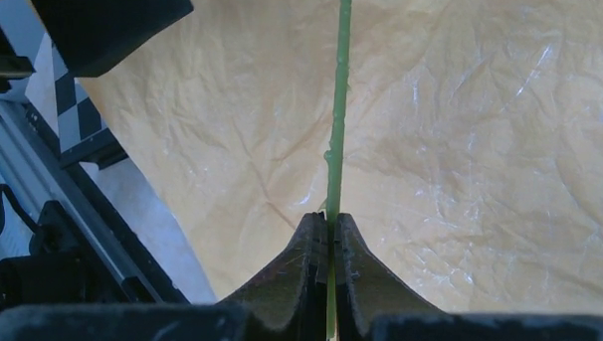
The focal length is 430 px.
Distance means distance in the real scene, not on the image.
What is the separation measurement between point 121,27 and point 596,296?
266 mm

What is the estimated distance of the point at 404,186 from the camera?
0.25 meters

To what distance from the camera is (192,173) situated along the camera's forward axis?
322mm

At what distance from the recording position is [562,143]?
0.20 m

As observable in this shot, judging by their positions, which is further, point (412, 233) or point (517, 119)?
point (412, 233)

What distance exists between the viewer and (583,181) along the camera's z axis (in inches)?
7.55

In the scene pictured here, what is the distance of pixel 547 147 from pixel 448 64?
2.71 inches

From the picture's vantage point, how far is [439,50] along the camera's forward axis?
233 mm

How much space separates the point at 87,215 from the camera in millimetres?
462

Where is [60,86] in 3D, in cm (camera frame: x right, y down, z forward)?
(-22.7, -7.9, 42.6)

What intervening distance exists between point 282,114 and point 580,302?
202 mm

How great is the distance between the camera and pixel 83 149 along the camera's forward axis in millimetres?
396

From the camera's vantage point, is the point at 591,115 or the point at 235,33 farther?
the point at 235,33

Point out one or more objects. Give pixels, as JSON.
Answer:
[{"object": "stem", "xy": [342, 71]}]

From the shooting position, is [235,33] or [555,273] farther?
[235,33]

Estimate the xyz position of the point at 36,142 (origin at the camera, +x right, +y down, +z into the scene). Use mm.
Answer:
(-319, -34, 548)

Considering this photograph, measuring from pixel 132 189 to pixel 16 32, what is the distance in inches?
12.64

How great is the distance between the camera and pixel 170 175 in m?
0.33
